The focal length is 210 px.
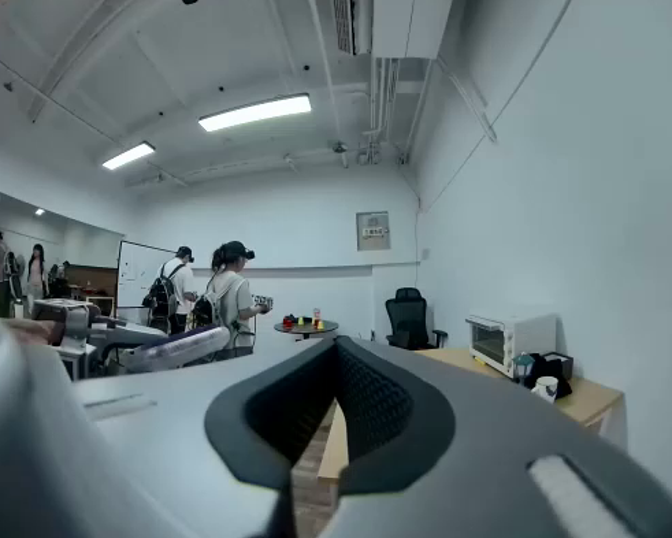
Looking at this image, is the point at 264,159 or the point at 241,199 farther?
the point at 241,199

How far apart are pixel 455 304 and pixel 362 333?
4.550ft

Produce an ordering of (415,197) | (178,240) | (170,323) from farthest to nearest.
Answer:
(178,240) > (415,197) > (170,323)

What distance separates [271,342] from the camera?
307.3cm

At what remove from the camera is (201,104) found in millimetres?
1852

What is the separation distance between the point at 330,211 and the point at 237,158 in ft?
5.48

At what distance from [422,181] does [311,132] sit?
5.550 ft

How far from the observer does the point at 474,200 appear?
136.8 centimetres

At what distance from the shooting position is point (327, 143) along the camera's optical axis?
8.275ft

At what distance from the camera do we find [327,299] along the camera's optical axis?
2968 millimetres

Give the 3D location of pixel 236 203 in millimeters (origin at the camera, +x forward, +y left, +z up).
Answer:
(3115, 1664, 1057)

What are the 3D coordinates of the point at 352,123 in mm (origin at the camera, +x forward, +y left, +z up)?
(2355, -219, 1933)

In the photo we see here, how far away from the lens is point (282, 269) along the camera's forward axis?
3.05m

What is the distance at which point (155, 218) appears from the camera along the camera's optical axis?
131.40 inches

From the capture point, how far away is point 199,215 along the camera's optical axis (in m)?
3.20

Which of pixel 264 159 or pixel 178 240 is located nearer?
pixel 264 159

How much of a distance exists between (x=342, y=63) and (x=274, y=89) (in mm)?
851

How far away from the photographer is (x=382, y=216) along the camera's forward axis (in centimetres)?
285.0

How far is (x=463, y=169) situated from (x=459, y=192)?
0.22 m

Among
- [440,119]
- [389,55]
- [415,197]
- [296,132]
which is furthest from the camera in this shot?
[415,197]

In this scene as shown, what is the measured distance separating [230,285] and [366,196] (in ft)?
7.40

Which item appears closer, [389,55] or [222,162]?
[389,55]

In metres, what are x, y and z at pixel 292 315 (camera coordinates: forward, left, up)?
(2.863, 0.608, -0.655)
